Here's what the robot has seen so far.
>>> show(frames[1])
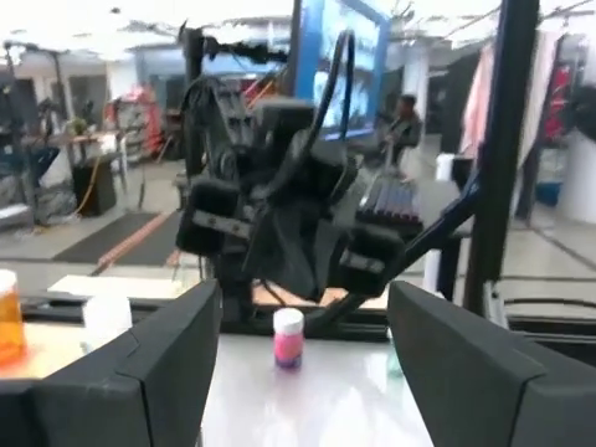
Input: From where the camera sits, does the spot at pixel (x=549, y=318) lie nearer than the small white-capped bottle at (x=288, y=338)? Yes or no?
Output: no
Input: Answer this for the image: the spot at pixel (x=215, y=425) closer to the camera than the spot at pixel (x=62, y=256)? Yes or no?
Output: yes
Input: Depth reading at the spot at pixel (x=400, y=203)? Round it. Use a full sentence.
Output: In this image, the depth of the spot at pixel (x=400, y=203) is roughly 40 inches.
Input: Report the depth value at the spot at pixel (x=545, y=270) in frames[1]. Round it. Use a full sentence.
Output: Seen from the camera, the spot at pixel (x=545, y=270) in frames[1] lies at a depth of 110 inches.
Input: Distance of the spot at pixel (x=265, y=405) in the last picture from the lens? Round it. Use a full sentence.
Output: The estimated depth of the spot at pixel (x=265, y=405) in the last picture from the camera is 19 inches.
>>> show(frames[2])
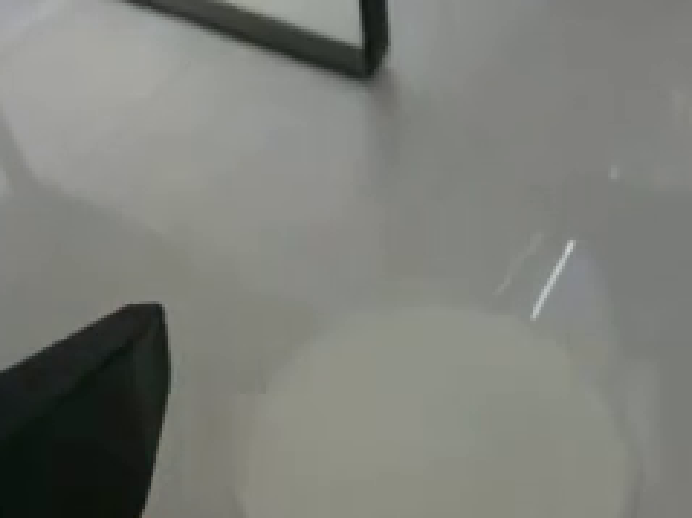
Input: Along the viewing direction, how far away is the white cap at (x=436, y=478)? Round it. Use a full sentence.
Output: The distance between the lens and the white cap at (x=436, y=478) is 4 inches.
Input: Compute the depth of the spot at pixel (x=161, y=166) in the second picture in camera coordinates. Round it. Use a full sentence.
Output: The photo places the spot at pixel (x=161, y=166) in the second picture at a depth of 9 inches.
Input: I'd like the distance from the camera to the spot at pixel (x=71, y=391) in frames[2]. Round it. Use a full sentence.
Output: The range from the camera to the spot at pixel (x=71, y=391) in frames[2] is 3 inches.
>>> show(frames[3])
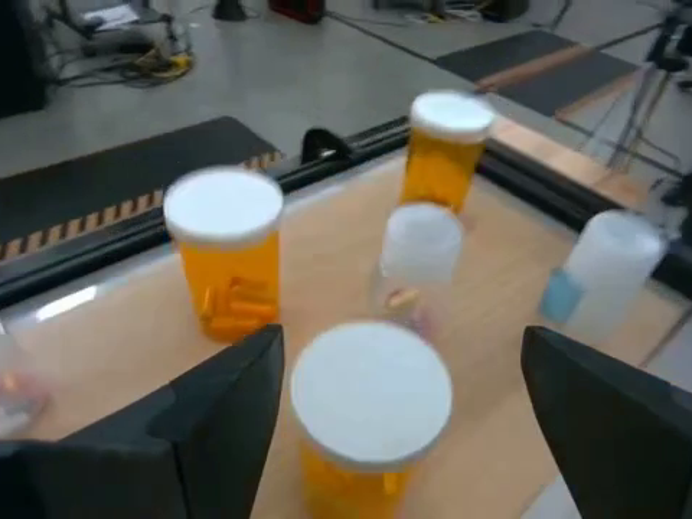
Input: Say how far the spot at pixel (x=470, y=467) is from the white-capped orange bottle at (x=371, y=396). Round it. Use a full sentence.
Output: The distance from the spot at pixel (x=470, y=467) to the white-capped orange bottle at (x=371, y=396) is 3 inches.
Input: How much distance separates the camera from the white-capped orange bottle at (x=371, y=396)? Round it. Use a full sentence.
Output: Looking through the camera, the white-capped orange bottle at (x=371, y=396) is about 5 inches away.
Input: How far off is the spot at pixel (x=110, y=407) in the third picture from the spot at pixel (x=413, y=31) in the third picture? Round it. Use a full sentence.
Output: In the real scene, the spot at pixel (x=413, y=31) in the third picture and the spot at pixel (x=110, y=407) in the third picture are separated by 144 inches, point to point.
